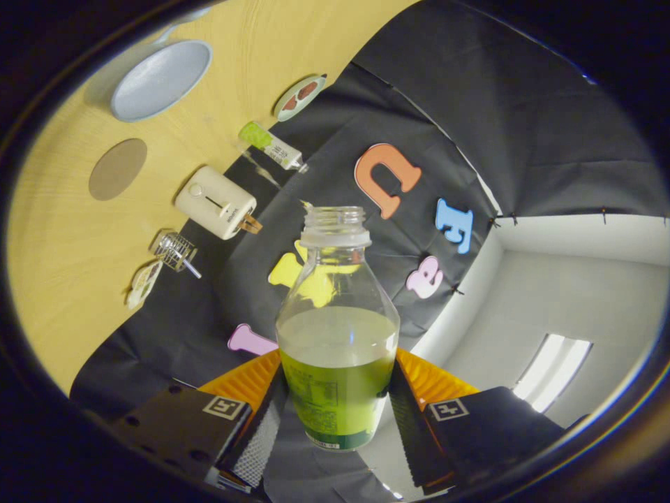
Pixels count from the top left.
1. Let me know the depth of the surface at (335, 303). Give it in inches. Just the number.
3.8
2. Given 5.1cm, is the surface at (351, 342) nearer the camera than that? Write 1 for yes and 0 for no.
0
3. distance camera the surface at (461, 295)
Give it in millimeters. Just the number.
1402
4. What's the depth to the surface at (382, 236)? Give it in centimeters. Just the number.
97.9
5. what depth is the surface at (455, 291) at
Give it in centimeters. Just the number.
128.9
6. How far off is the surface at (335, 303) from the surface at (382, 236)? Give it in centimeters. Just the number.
91.3
